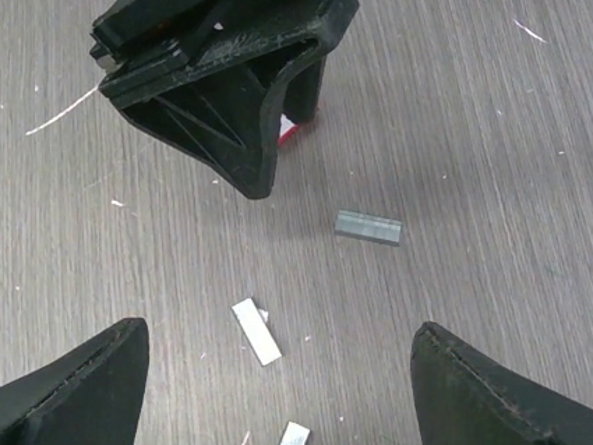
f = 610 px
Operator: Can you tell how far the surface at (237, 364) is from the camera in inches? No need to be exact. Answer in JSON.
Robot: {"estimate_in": 12}
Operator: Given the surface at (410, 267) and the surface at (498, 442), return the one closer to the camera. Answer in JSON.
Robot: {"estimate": "surface at (498, 442)"}
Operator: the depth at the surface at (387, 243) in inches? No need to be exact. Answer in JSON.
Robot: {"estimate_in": 13}
